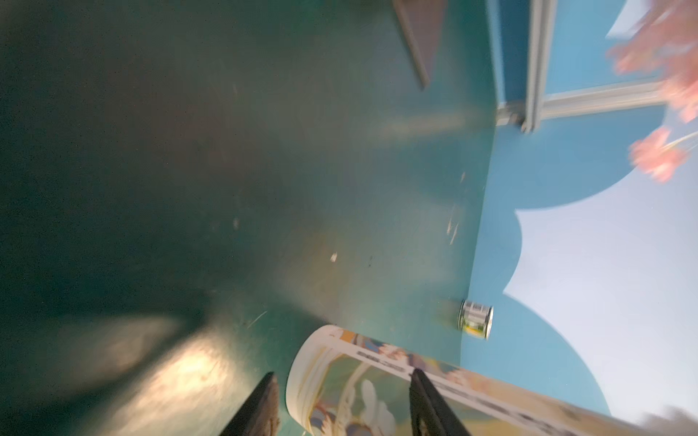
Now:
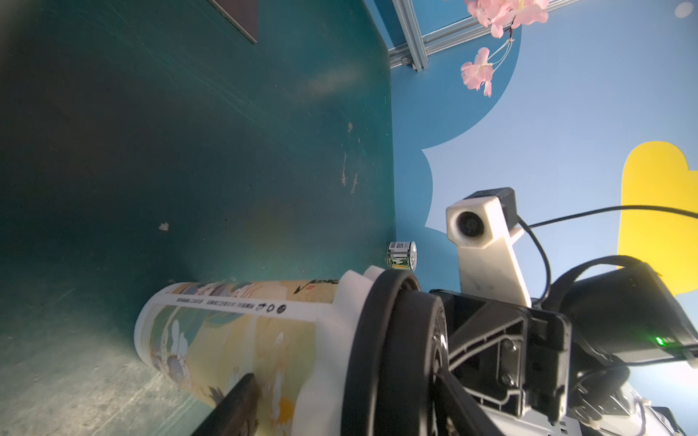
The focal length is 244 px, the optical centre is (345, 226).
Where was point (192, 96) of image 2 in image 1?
[380, 131]
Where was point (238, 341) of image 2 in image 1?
out of view
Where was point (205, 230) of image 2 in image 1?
[356, 266]
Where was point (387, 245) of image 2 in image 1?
[462, 303]
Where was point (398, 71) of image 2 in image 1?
[503, 127]
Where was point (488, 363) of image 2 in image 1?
out of view
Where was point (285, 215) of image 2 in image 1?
[406, 259]
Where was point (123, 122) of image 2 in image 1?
[336, 149]
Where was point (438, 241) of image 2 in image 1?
[517, 315]
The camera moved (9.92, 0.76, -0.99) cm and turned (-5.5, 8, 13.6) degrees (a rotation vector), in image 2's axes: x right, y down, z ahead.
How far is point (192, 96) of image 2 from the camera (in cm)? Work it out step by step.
In image 1: (380, 131)
Lens distortion: small, but non-square pixels can throw off triangulation
Depth by eye ≈ 18.6 cm
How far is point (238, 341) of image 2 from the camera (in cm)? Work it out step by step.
In image 1: out of view, so can't triangulate
Depth by eye ≈ 10.0 cm
